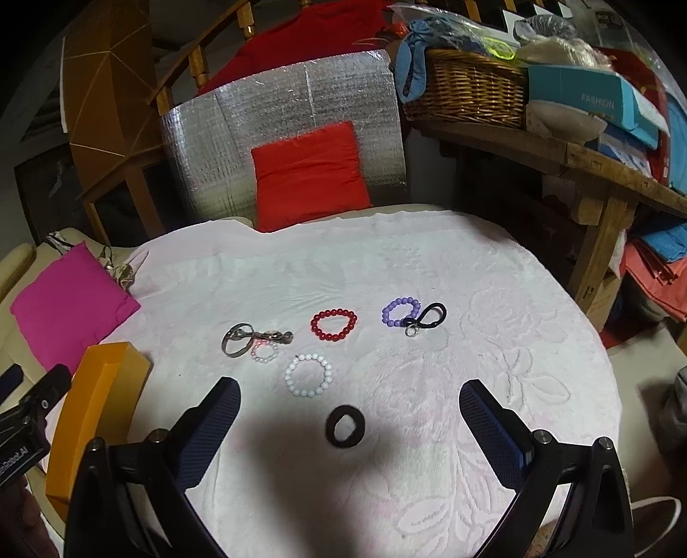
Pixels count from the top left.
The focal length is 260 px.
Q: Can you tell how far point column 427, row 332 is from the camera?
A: 0.351 m
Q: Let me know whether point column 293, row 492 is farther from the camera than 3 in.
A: yes
